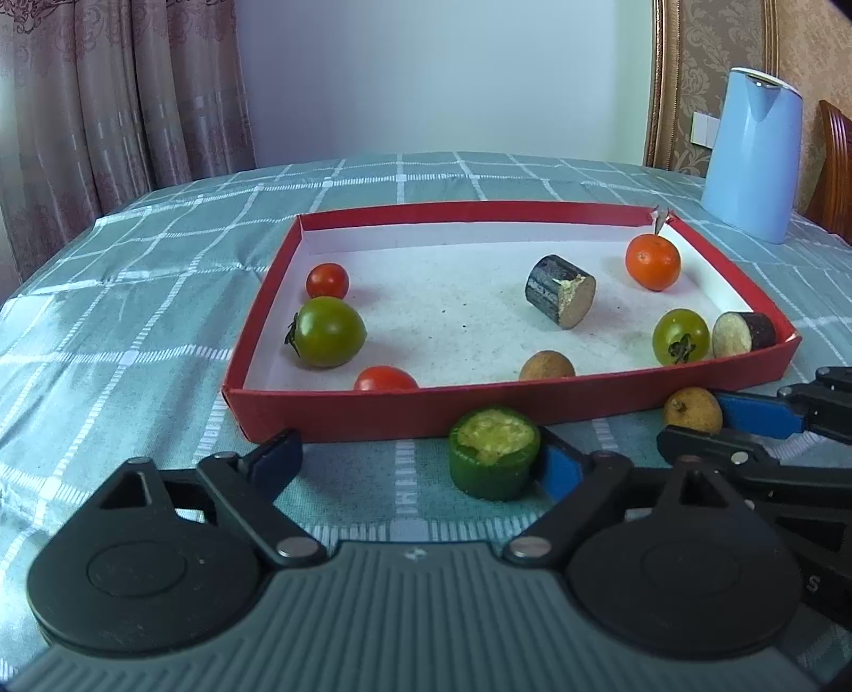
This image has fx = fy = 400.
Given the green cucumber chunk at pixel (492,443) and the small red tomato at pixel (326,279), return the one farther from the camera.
The small red tomato
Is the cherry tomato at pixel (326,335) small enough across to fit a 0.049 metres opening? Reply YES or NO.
YES
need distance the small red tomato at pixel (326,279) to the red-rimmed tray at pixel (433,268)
0.080 metres
